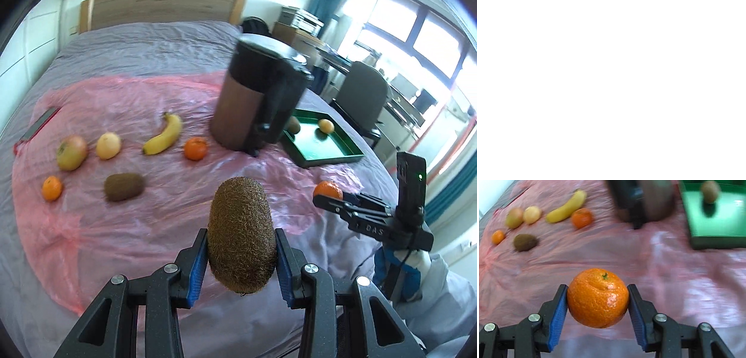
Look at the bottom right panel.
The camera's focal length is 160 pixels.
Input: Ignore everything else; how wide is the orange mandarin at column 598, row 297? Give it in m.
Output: ~0.04 m
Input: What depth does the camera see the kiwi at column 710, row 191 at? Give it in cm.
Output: ~23 cm
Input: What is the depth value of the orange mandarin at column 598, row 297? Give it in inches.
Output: ~4 in
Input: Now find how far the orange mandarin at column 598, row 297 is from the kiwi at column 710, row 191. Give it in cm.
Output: ~29 cm
